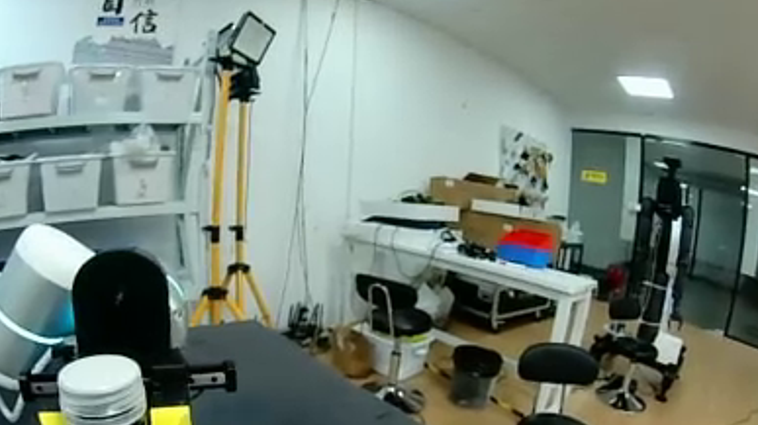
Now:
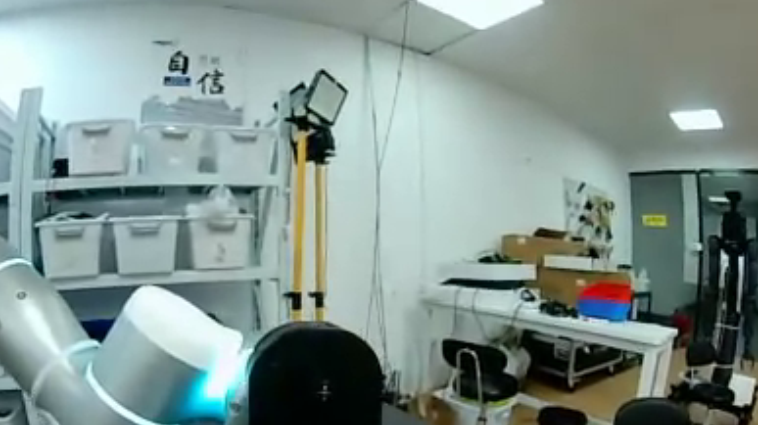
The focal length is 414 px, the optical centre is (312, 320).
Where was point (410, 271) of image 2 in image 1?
[334, 207]
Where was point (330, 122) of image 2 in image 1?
[255, 62]
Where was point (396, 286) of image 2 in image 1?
[319, 222]
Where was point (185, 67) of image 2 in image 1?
[119, 7]
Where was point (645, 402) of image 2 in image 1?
[553, 346]
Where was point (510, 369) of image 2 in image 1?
[424, 305]
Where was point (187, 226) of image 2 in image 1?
[110, 163]
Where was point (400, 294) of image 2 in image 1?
[322, 230]
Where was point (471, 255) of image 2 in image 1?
[395, 194]
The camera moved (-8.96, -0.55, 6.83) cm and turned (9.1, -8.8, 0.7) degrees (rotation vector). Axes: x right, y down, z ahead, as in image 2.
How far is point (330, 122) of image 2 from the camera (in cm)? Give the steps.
Match in image 1: (255, 62)
Lens distortion: too large to triangulate
Depth by eye ≈ 173.6 cm
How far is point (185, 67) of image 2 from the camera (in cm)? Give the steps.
Match in image 1: (119, 7)
Lens distortion: too large to triangulate
Depth by eye ≈ 192.3 cm
